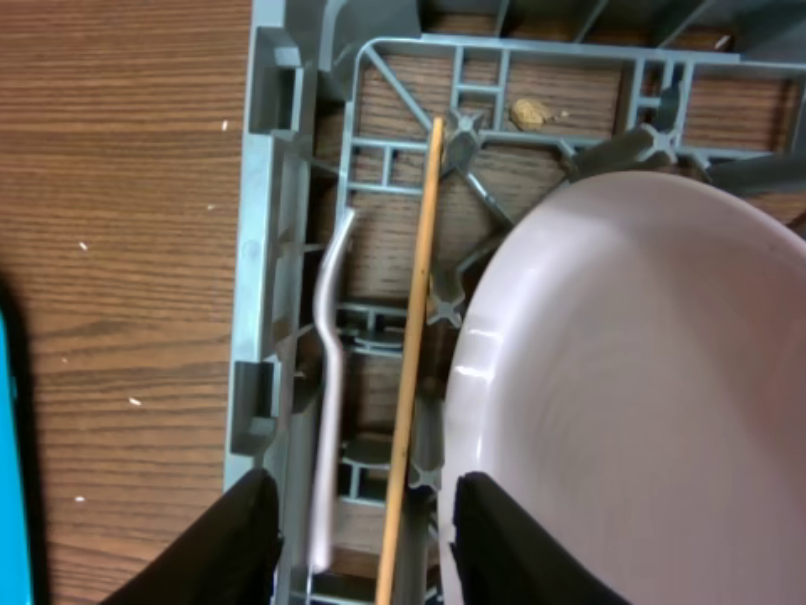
Q1. How much should the claw move across and up or down to aim at the small nut scrap at [529, 115]? Use centimeters. Answer in a sentence.
A1. Lining up the fingers on the small nut scrap at [529, 115] means moving them 7.0 centimeters right and 4.7 centimeters up.

Q2. How far the fingers are from the white fork at [333, 387]? Use centimeters. Reply in plain English.
A2. Distance from the fingertips to the white fork at [333, 387]: 13.8 centimeters.

Q3. how far do the fingers have to go forward to get to the small nut scrap at [529, 115]
Use centimeters. Answer in a sentence.
A3. Projected onto the approach axis, the distance from the fingertips to the small nut scrap at [529, 115] comes to 17.4 centimeters.

